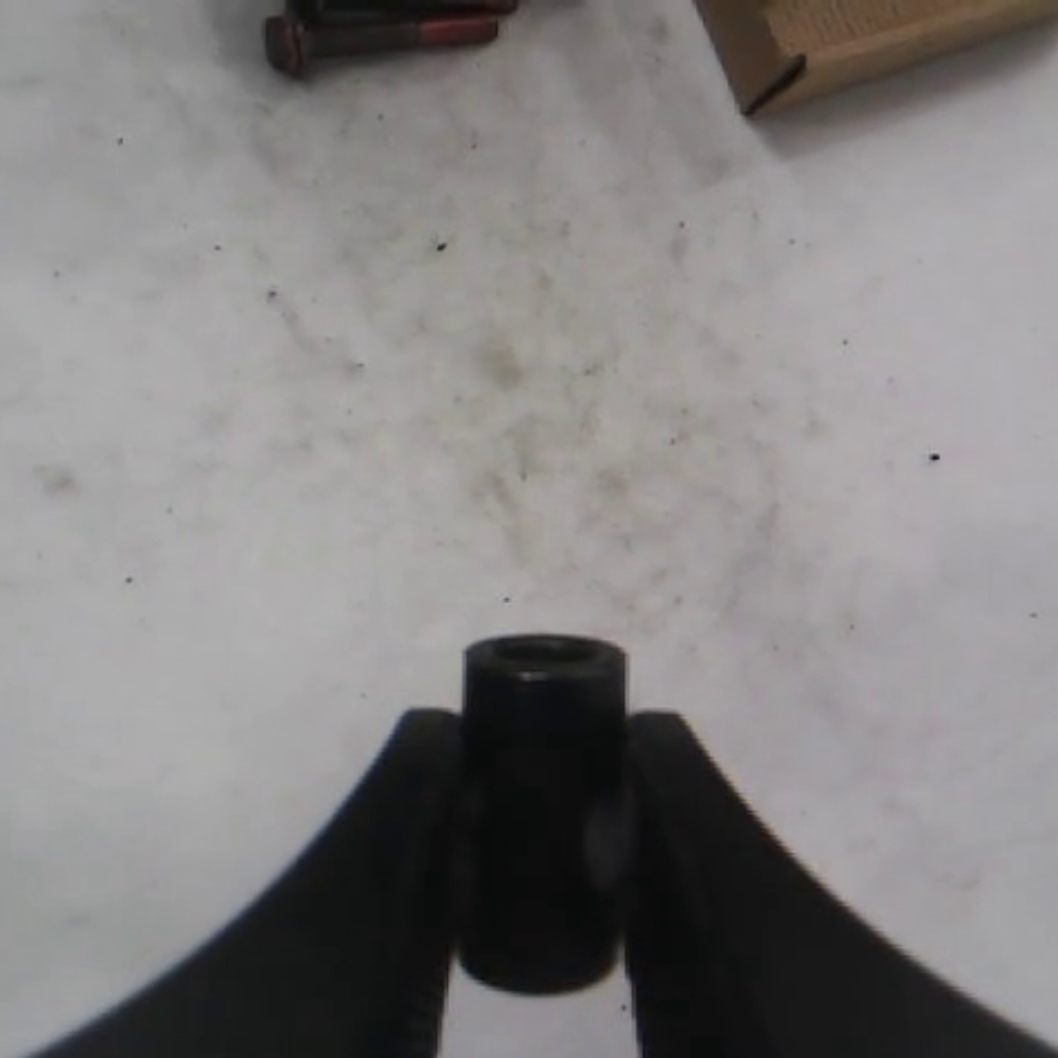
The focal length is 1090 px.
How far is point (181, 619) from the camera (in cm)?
31.5
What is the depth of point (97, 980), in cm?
29.7
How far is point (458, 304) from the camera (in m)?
0.347
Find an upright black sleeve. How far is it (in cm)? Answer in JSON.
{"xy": [543, 818], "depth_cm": 10.7}
